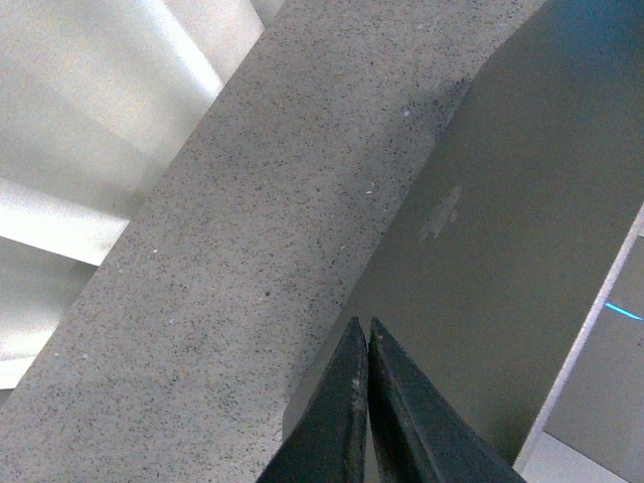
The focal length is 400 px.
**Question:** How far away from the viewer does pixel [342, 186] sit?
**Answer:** Around 32.2 centimeters.

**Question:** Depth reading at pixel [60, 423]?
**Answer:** It's roughly 33.1 centimeters from the lens.

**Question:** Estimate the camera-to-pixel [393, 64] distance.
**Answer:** It's about 34.1 centimeters away.

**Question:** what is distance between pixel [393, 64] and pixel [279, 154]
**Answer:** Around 12.4 centimeters, point to point.

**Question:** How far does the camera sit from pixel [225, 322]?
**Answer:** Pixel [225, 322] sits about 31.6 centimeters away.

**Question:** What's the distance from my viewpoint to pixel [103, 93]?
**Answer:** Depth: 31.9 centimeters.

